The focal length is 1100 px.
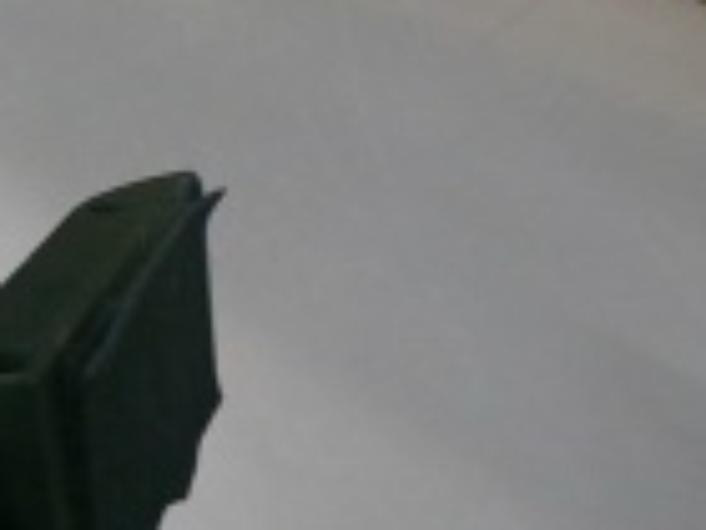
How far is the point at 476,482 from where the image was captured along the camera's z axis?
0.16 metres

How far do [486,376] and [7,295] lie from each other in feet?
0.35

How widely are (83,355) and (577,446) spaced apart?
105 millimetres

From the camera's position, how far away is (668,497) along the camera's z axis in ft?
0.51

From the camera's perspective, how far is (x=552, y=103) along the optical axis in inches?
9.12

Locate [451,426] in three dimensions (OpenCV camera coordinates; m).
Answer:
(0.016, 0.025, 0.170)

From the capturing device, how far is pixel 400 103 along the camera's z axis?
9.33 inches

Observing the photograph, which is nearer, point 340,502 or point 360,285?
point 340,502

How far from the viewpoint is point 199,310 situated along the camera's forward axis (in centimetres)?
9.7

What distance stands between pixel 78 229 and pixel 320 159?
137 millimetres

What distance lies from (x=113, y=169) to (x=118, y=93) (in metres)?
0.03

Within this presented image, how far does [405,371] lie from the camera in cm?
18.0

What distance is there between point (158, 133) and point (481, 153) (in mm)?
69

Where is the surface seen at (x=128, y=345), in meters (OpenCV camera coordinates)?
(-0.016, 0.006, 0.081)

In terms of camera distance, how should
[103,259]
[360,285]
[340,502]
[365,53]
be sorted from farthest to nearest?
[365,53]
[360,285]
[340,502]
[103,259]

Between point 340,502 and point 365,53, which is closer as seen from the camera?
point 340,502

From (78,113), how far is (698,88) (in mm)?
135

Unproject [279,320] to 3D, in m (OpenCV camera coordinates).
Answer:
(-0.012, 0.009, 0.191)

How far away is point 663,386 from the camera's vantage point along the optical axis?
0.17m

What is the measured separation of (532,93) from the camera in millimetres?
236

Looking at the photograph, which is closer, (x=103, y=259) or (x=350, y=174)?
(x=103, y=259)

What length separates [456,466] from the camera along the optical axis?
164 millimetres

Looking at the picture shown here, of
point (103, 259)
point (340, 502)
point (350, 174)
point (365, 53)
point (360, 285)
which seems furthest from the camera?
point (365, 53)
